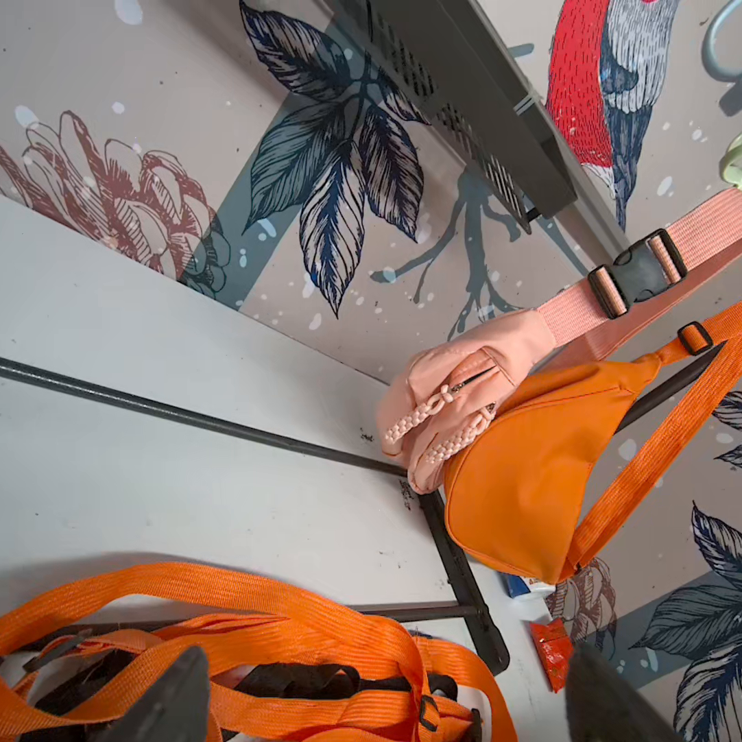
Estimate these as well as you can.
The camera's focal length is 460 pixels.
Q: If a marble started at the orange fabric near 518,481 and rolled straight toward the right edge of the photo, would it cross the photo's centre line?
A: no
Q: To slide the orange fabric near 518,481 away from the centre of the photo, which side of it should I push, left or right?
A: left
